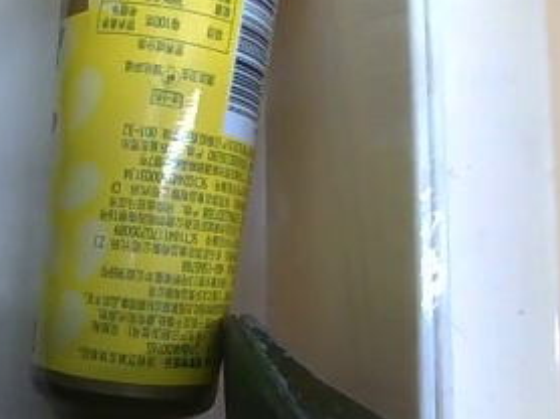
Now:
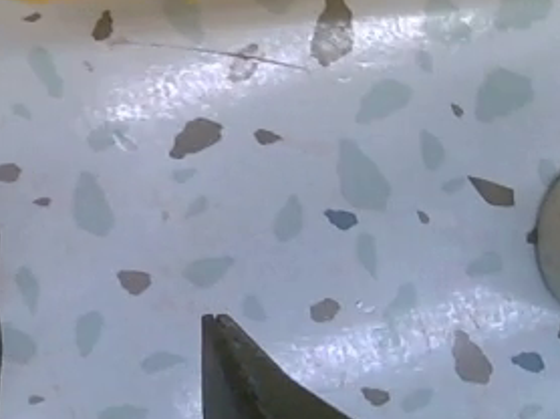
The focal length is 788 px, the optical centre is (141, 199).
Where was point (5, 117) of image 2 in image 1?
out of view
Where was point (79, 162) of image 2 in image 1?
out of view
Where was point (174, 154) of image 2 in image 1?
out of view
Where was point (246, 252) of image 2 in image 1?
out of view
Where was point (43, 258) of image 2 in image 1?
out of view
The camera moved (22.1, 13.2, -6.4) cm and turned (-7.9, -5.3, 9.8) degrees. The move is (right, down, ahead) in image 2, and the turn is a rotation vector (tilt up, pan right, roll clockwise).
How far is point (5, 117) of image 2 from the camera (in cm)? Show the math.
In image 1: out of view, so can't triangulate
Depth: about 25.9 cm
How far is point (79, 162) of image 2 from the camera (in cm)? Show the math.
In image 1: out of view, so can't triangulate
Depth: about 26.1 cm
